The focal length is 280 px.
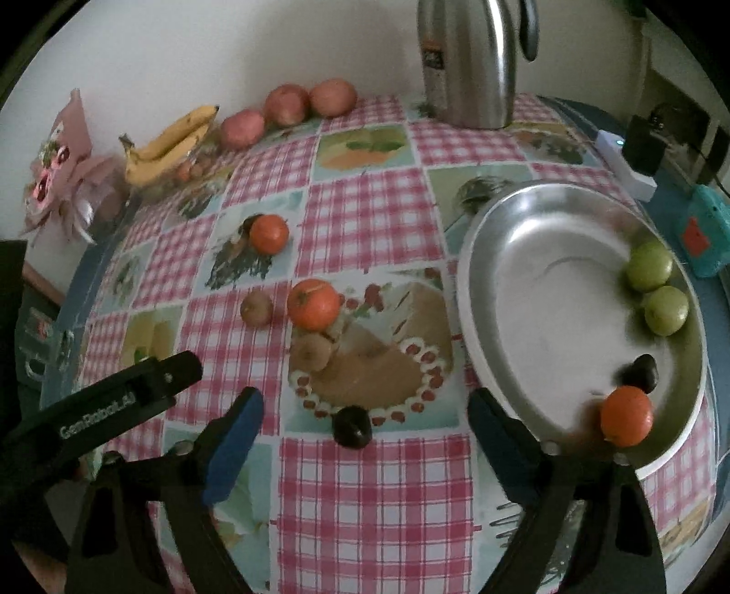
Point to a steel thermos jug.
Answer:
(469, 59)

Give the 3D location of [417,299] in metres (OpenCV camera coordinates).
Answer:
(0.038, -0.011, 0.195)

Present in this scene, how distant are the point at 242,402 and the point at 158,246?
1.147 ft

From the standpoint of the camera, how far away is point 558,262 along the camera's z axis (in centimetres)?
18.2

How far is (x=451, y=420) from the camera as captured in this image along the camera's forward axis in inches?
6.11

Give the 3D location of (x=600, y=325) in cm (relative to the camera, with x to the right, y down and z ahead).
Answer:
(17.6, 0.9, 15.3)

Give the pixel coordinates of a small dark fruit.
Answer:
(640,372)

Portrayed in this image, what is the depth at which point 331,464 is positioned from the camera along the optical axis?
0.16m

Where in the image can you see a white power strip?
(620, 163)

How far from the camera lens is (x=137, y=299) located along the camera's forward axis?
0.897 ft

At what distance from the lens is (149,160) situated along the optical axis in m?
0.34

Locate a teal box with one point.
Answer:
(704, 238)

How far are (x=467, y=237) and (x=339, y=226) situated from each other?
0.12 metres

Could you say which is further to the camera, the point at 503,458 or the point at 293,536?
the point at 293,536

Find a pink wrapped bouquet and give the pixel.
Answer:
(59, 169)

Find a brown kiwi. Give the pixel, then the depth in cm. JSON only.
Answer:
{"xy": [257, 308], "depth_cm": 19.5}

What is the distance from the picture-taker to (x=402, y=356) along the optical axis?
0.589ft

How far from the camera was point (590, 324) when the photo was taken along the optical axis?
0.16 m

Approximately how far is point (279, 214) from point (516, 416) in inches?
10.70

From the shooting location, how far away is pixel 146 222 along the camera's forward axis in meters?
0.36

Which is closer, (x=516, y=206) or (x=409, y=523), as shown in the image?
(x=409, y=523)

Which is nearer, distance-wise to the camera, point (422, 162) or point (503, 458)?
point (503, 458)

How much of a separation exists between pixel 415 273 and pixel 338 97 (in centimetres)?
32.7
